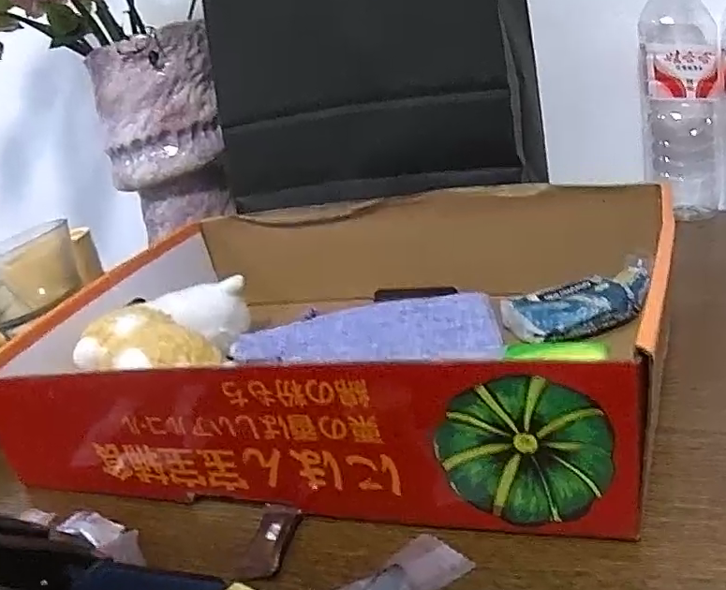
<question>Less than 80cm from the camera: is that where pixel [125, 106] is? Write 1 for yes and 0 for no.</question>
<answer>1</answer>
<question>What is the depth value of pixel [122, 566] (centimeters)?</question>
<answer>19.4</answer>
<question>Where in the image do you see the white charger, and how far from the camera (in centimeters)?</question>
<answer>Not found.</answer>
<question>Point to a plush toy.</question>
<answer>[148, 338]</answer>
